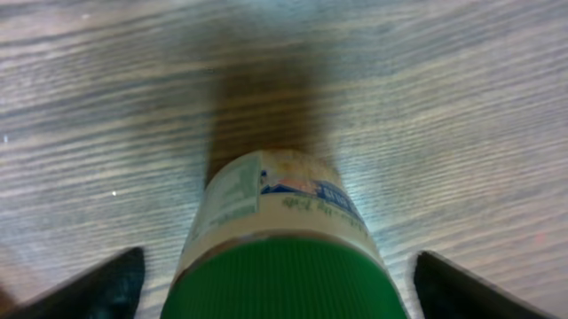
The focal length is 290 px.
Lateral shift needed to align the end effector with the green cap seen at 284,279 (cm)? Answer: 0.1 centimetres to the right
